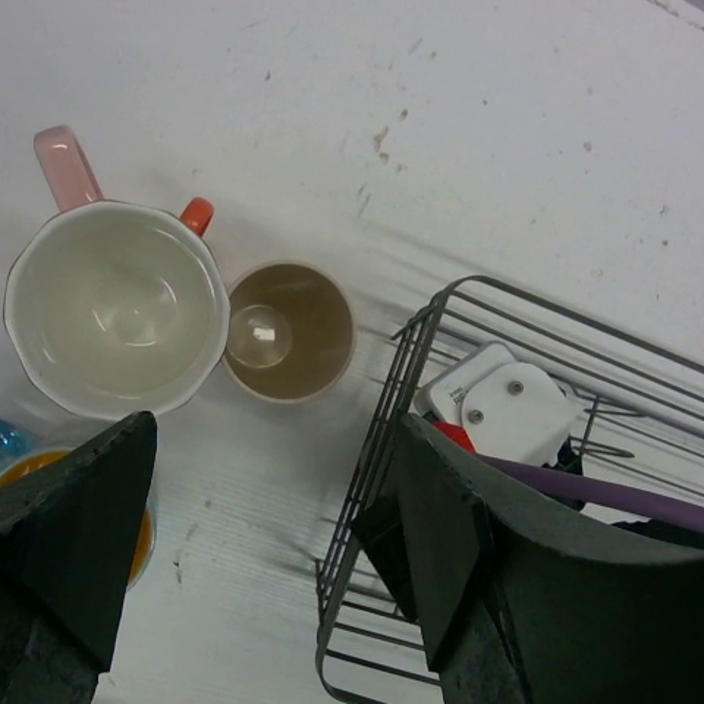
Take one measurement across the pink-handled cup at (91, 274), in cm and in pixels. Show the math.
True span ≈ 7.8 cm
Opposite edges: (16, 260), (228, 301)
Apparent span = sqrt((228 - 16)^2 + (301 - 260)^2) = 216 px
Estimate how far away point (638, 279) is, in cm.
48.2
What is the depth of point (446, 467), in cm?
10.9
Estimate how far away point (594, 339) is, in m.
0.473
